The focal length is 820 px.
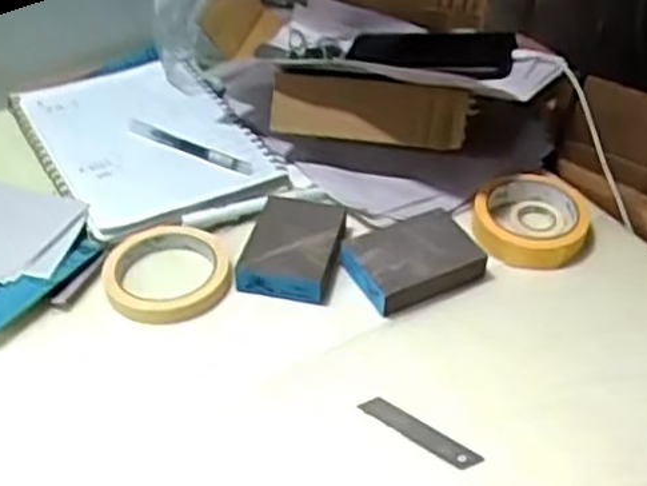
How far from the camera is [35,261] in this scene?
67.8cm

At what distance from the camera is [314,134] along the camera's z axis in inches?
29.57

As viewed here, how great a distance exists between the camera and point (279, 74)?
756 millimetres

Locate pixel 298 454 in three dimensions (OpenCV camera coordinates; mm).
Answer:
(-18, 147, 571)

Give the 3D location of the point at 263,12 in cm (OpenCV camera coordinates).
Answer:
(-6.3, -24.0, 85.7)

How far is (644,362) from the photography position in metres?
0.60

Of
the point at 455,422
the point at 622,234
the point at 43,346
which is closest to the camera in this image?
the point at 455,422

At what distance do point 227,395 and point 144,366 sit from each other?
7.2 cm

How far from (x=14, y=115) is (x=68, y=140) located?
108 mm

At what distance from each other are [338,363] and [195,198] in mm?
225

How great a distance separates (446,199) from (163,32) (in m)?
0.35

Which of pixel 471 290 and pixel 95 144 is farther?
pixel 95 144

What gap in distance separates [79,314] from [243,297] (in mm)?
127

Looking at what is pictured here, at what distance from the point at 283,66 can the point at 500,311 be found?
29.7cm

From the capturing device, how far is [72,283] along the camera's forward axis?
653mm

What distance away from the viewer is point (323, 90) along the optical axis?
29.89 inches

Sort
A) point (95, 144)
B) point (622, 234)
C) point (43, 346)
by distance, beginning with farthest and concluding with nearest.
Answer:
point (95, 144), point (622, 234), point (43, 346)

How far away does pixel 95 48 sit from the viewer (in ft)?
3.13

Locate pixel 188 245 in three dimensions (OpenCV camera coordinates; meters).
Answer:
(-0.114, 0.002, 0.694)

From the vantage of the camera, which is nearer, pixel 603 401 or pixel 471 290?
pixel 603 401

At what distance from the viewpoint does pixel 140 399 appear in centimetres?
60.8

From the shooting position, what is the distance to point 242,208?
2.353ft

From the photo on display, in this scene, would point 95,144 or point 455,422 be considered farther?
point 95,144
